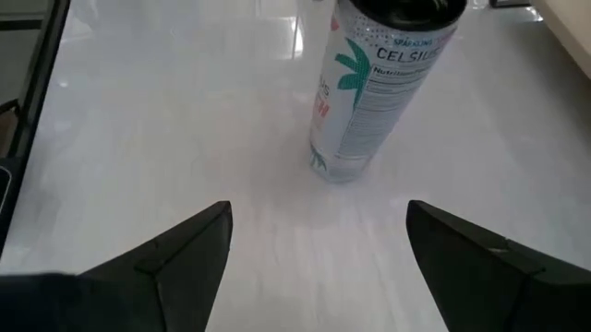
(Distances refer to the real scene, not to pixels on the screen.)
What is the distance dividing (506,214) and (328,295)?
167 mm

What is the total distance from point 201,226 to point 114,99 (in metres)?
0.268

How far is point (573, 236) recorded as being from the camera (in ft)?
0.800

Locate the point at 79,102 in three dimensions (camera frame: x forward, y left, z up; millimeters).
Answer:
(285, 206, 60)

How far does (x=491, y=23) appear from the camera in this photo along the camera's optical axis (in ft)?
1.188

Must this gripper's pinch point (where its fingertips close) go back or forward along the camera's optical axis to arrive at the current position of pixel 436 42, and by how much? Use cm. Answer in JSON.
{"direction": "forward", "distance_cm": 2.2}

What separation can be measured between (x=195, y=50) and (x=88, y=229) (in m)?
0.204

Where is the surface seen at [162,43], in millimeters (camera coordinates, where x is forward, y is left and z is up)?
(325, 144, 133)

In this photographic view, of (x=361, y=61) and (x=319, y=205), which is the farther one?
(x=319, y=205)

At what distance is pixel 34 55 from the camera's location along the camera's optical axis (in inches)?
12.06

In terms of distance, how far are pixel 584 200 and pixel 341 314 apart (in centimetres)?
23.7

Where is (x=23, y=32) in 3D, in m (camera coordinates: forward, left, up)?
(0.321, 0.292, 0.143)

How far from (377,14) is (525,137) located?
252mm

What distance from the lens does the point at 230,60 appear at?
317 millimetres

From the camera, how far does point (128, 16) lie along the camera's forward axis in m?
0.343

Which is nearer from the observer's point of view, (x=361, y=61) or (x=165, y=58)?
(x=361, y=61)

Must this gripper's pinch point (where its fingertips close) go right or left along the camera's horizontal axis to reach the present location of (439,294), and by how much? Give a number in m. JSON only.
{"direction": "right", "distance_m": 0.033}

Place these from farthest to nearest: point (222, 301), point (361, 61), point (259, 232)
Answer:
point (259, 232), point (222, 301), point (361, 61)

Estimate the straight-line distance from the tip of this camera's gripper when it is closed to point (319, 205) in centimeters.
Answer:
14.0

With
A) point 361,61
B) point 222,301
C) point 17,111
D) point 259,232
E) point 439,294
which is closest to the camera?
point 439,294

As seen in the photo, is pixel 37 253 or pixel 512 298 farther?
pixel 37 253

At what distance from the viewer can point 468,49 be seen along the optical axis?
1.114 feet

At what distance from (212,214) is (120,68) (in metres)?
0.290

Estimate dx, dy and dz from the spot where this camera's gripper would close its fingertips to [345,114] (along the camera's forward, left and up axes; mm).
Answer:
(68, -20, 48)

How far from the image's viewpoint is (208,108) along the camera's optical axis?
0.945 feet

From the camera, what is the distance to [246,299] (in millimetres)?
213

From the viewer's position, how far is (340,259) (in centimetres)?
22.8
